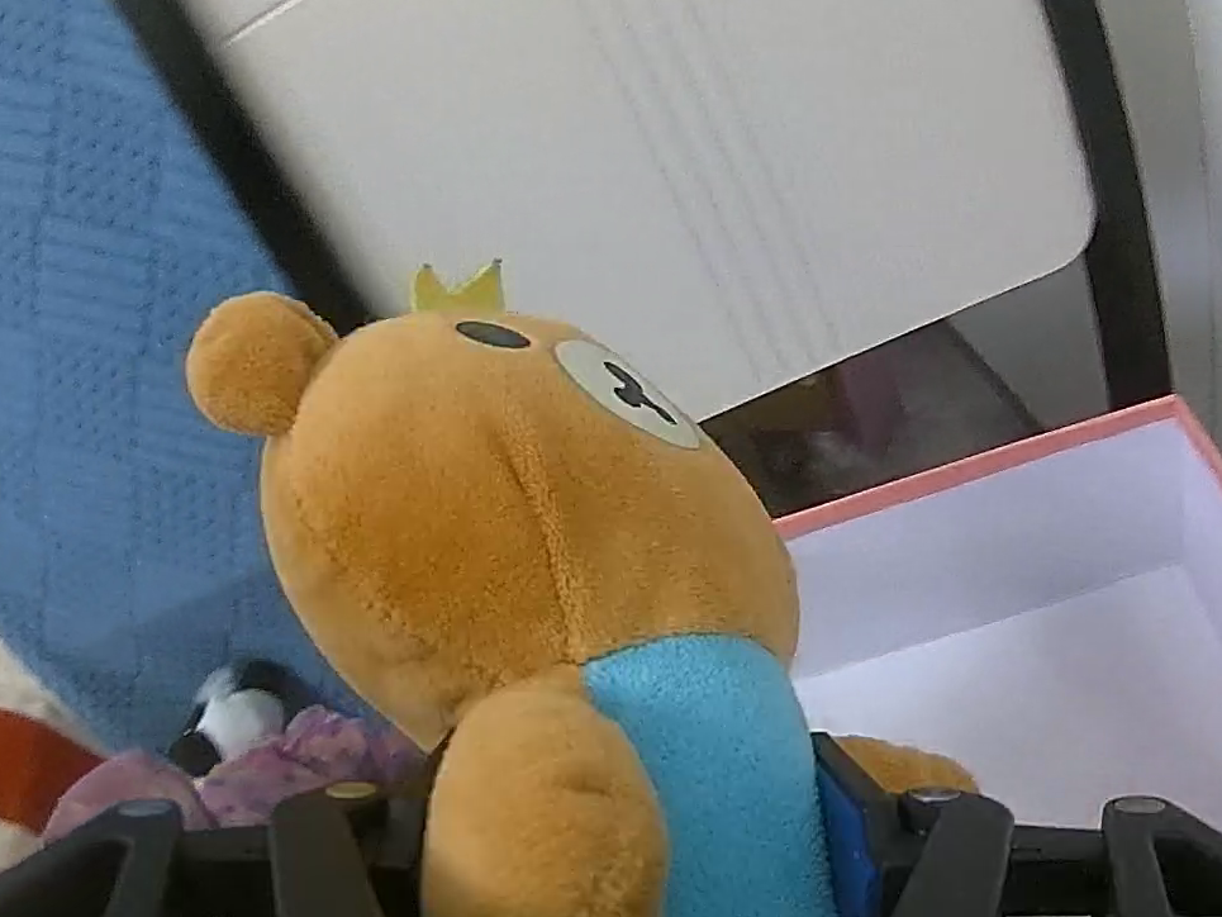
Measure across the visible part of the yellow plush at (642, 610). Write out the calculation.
Actual size ≈ 7.1 cm
Edges: (390, 718), (785, 550)
Size in pixels = √((785 − 390)² + (718 − 550)²) = 429 px
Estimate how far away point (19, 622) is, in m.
0.406
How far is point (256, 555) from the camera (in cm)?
38.7
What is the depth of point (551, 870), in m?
0.086
